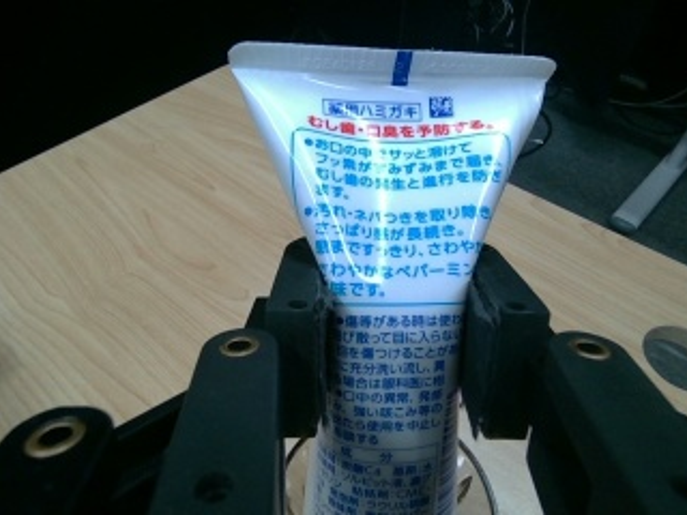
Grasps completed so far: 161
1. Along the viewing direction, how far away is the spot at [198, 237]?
382 millimeters
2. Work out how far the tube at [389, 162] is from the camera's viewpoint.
83 millimeters
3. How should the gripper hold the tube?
Hold it gently but firmly, because squeezing a soft tube too hard could push out its contents.
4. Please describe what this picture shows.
A black gripper holds a white tube with Japanese writing on it above a light wooden table, with a clear glass partly visible behind the tube.
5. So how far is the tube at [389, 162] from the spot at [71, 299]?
335 millimeters
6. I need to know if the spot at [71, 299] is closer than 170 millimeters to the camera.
no
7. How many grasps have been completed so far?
161 grasps
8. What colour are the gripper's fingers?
The gripper's fingers are black.
